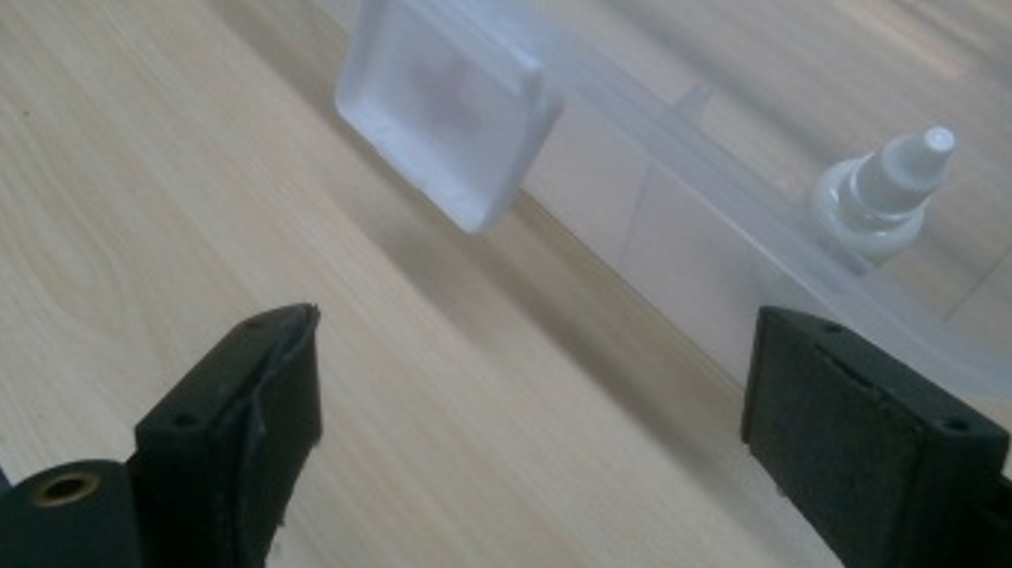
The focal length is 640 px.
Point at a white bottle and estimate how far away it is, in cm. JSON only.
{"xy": [875, 189], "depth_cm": 16.4}
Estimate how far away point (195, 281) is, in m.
0.249
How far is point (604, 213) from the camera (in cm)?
22.7
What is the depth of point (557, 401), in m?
0.224
